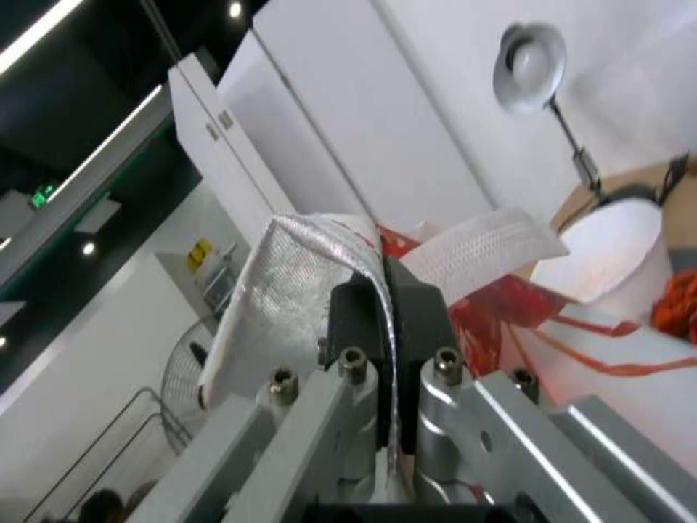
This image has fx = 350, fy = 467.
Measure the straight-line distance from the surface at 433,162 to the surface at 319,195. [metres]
0.442 metres
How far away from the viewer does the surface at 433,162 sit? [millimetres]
1321 millimetres
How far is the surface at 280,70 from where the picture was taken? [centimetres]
118.4 centimetres
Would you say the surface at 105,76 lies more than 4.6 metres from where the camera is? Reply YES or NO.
NO
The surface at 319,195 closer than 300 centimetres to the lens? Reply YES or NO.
YES
